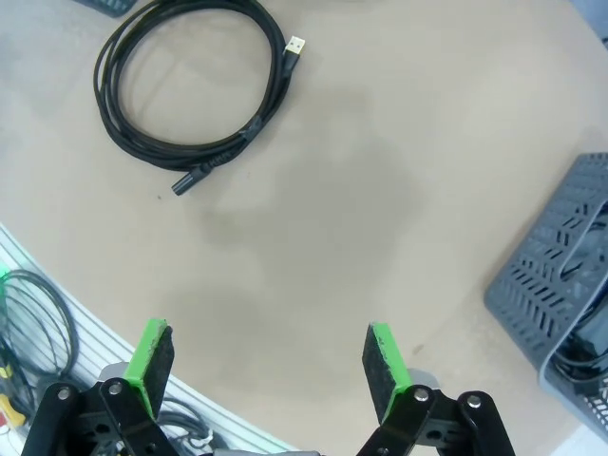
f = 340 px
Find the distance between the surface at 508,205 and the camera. 11.2 inches
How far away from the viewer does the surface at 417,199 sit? 11.3 inches
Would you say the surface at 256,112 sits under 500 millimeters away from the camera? yes
